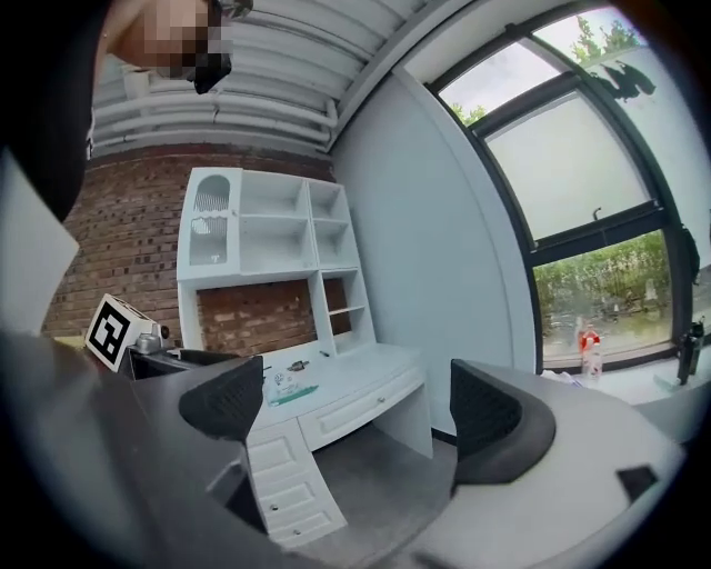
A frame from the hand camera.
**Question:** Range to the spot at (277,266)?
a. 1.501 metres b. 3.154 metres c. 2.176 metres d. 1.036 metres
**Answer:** d

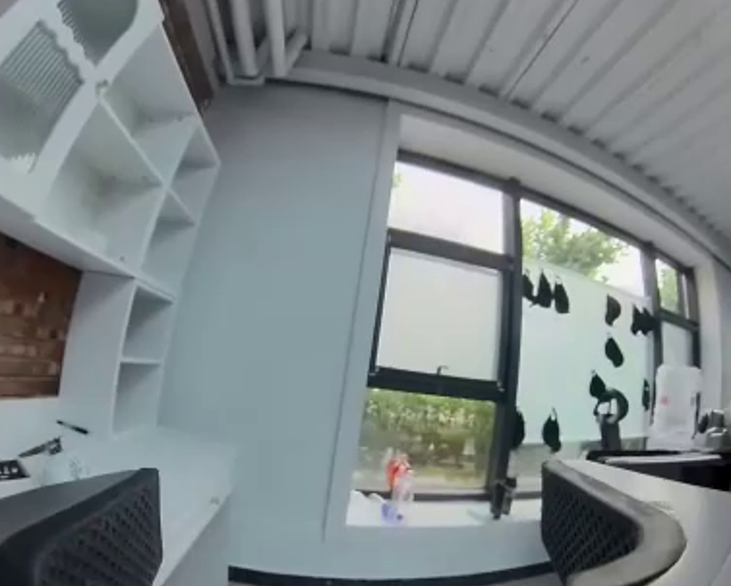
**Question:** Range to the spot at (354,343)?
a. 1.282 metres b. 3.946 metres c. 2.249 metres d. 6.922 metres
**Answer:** a

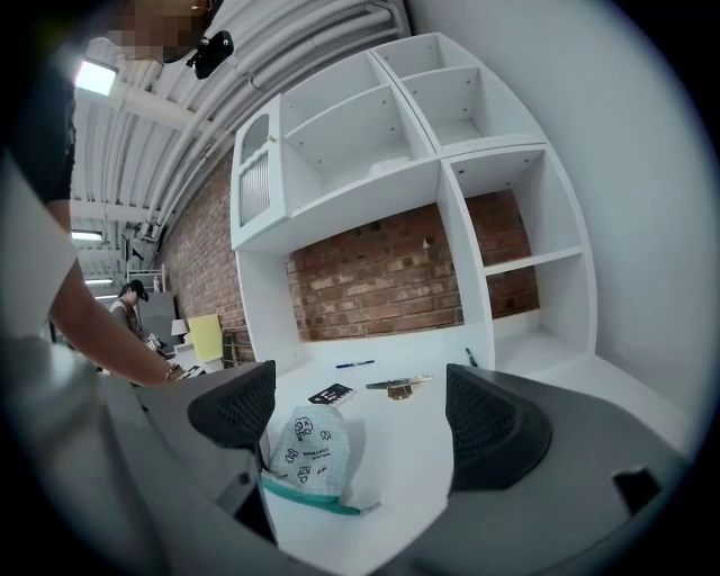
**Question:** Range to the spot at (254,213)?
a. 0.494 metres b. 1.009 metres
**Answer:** a

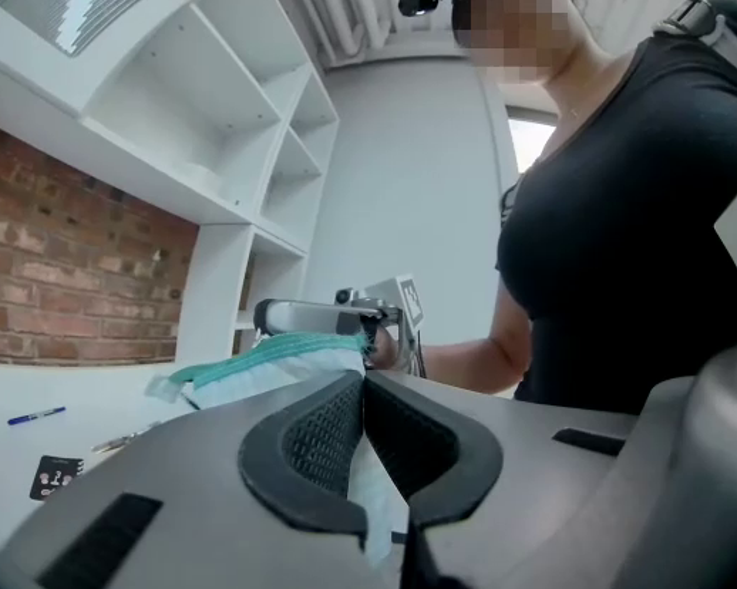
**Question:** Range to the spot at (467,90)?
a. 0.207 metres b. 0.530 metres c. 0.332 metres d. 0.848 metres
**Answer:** d

